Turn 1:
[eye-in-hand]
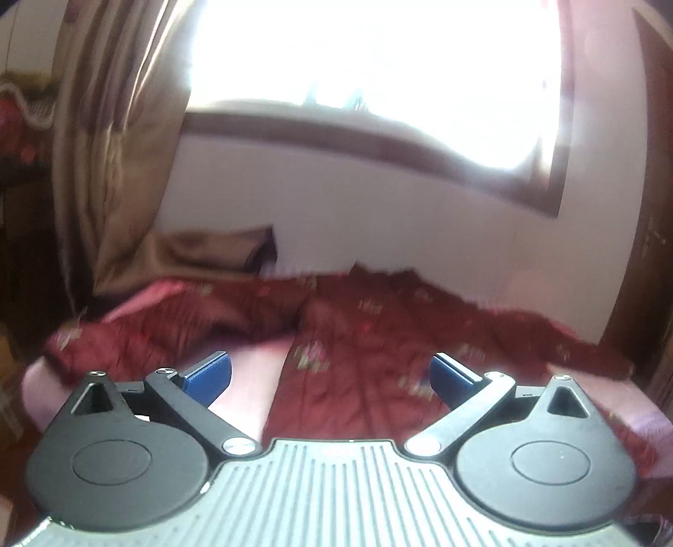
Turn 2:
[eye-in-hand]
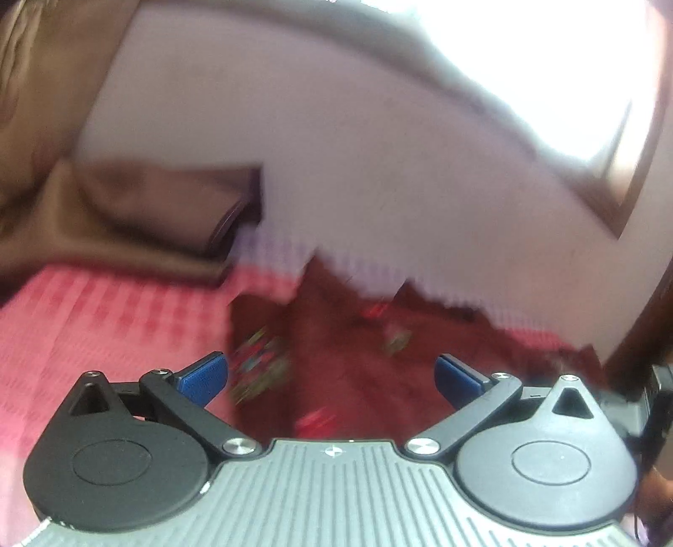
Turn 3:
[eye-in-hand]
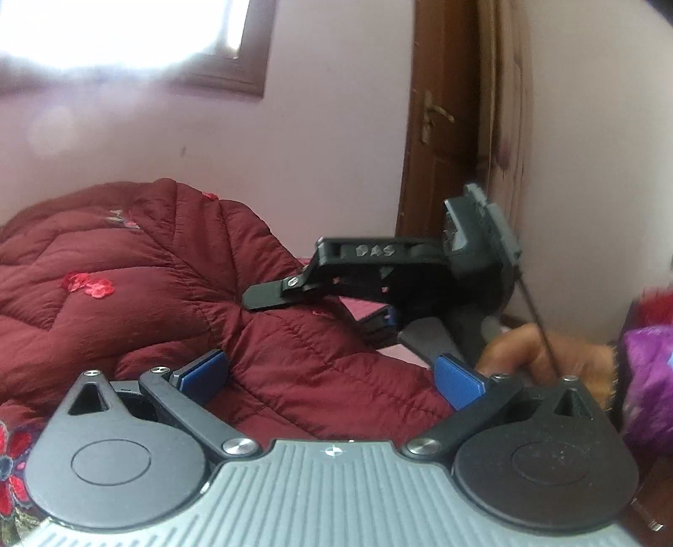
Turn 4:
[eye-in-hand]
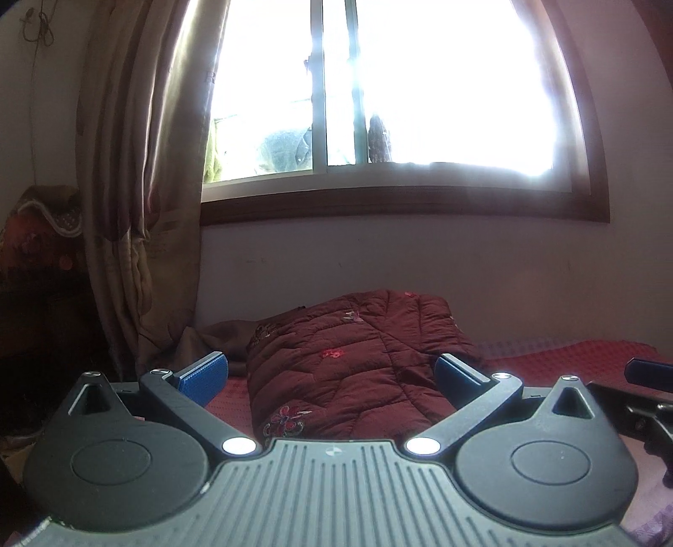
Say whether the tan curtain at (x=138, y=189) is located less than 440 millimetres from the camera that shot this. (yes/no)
No.
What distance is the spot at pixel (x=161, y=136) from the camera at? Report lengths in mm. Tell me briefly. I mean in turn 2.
The depth at the spot at pixel (x=161, y=136) is 366 millimetres.
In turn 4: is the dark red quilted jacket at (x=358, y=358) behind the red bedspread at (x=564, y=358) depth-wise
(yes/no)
No.
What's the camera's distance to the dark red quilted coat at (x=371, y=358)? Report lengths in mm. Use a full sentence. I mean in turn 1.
The dark red quilted coat at (x=371, y=358) has a depth from the camera of 418 millimetres.
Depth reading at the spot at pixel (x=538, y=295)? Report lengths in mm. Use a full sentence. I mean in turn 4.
From where the picture was taken, the spot at pixel (x=538, y=295) is about 667 millimetres away.
